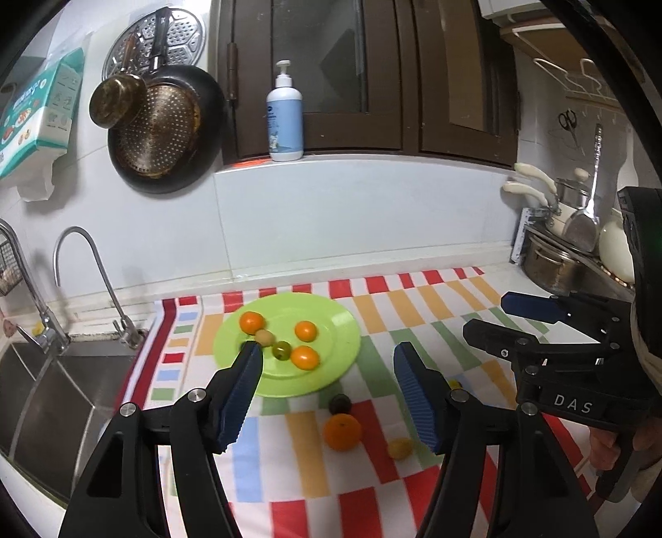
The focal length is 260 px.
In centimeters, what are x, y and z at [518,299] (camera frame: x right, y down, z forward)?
(14.6, 1.3, 15.4)

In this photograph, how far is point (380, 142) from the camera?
456mm

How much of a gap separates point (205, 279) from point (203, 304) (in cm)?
4.8

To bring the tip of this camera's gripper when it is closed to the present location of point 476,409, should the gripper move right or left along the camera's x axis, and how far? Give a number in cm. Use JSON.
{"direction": "right", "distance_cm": 4.8}

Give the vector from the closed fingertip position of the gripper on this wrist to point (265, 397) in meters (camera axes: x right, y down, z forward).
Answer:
(-0.074, 0.103, 0.144)

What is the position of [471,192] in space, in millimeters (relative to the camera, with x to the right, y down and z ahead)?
(319, -199, 477)

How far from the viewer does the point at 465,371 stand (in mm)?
305

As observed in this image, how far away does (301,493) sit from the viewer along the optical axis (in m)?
0.185

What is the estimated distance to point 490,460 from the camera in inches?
7.35

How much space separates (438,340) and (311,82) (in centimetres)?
51.9

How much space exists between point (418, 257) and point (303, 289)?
0.252m

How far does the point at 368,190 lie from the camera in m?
0.437

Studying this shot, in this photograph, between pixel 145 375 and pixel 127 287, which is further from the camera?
pixel 127 287

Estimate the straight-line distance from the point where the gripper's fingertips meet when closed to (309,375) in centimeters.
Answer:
20.2

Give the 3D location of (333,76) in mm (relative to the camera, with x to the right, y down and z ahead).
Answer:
(10, -402, 380)

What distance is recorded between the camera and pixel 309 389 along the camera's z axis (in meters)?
0.285

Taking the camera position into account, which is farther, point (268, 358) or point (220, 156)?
point (220, 156)

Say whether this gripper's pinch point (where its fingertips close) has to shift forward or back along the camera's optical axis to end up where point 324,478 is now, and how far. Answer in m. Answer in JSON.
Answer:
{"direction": "forward", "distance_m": 0.070}

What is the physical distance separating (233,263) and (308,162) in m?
0.230

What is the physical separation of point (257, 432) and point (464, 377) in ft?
0.914

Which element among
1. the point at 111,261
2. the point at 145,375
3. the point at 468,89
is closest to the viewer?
the point at 145,375

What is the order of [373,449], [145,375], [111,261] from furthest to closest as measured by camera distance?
1. [111,261]
2. [145,375]
3. [373,449]

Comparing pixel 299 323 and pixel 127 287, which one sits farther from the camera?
pixel 127 287

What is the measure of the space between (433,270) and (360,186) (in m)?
0.253

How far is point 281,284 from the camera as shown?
1.574 ft

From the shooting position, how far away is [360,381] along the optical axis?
1.017 feet

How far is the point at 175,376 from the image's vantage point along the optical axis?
30.9 centimetres
